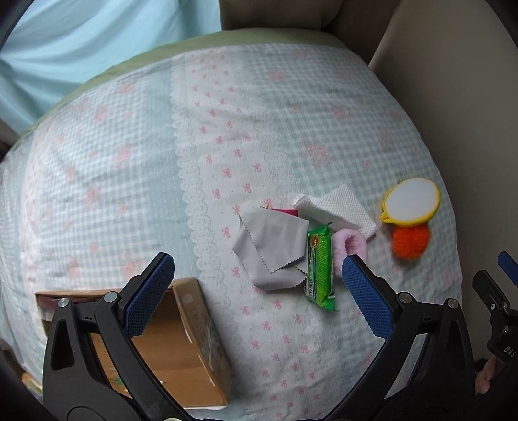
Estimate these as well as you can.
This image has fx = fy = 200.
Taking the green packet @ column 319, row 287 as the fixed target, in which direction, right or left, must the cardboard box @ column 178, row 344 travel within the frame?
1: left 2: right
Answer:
2
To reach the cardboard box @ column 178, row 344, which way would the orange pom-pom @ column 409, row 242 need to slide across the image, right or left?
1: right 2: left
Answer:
2
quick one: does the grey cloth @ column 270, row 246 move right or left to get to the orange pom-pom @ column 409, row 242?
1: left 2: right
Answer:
2
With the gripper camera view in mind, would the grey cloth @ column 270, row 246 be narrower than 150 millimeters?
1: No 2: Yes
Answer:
2
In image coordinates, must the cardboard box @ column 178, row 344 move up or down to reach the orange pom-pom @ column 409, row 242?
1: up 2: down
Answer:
1
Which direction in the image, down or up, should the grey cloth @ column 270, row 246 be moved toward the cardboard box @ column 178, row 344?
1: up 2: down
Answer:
2
